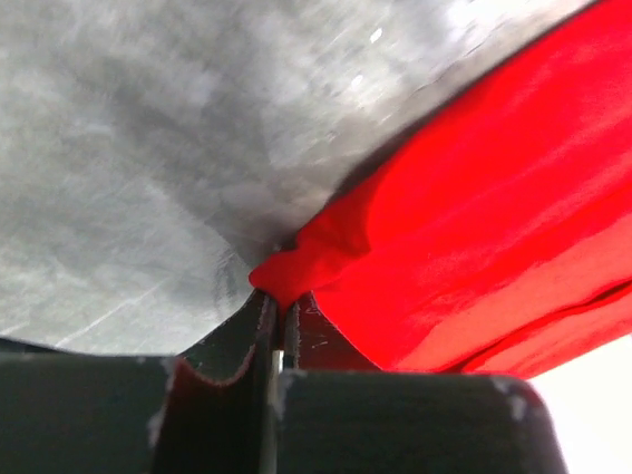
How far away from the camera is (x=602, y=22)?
0.102 metres

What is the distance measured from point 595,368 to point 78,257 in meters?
0.502

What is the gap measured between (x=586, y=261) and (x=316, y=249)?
147mm

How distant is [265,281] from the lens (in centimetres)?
13.1

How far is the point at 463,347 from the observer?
246 mm

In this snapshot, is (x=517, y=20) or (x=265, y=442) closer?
(x=265, y=442)

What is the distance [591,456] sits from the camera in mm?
681

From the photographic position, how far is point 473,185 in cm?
13.2

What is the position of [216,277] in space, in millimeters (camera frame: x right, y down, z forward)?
(-32, 13, 140)

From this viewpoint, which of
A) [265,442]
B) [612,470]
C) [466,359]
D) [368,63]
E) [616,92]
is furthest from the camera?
[612,470]

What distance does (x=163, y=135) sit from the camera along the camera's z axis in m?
0.094

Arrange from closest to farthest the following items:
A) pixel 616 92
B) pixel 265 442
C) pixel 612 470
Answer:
pixel 265 442 < pixel 616 92 < pixel 612 470

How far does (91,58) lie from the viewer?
7.7cm

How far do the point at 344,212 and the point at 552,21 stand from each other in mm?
69

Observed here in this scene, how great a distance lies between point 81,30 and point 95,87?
11 mm

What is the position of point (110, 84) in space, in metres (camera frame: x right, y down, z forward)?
(-0.040, -0.029, 0.082)

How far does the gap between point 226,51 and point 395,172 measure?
5.6 centimetres

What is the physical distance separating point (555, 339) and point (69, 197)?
28.1cm

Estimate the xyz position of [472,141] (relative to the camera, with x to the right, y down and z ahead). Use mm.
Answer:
(42, -26, 118)

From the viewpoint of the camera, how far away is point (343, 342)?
0.088m

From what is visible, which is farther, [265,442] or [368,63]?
[368,63]

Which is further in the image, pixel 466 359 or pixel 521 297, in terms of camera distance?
pixel 466 359

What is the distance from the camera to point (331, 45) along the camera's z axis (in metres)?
0.090
